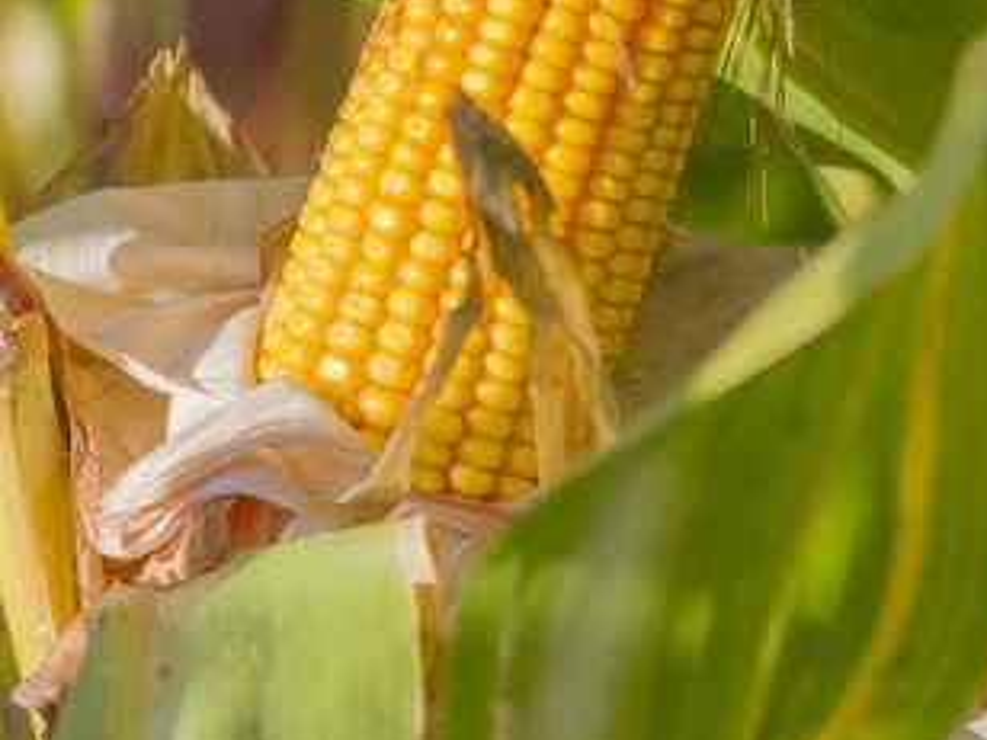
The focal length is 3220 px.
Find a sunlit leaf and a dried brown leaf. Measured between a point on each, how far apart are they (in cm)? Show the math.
Sunlit leaf: pixel (729, 642), depth ≈ 41.2 cm
Dried brown leaf: pixel (158, 139), depth ≈ 57.7 cm
Difference in the image plane ≈ 11.5 cm
Depth difference = 57.7 − 41.2 = 16.5 cm
Total distance = √(difference in the image plane² + depth difference²) = √(11.5² + 16.5²) = 20.1 cm
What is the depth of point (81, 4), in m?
0.754
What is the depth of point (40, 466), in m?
0.492
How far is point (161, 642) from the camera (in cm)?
44.6
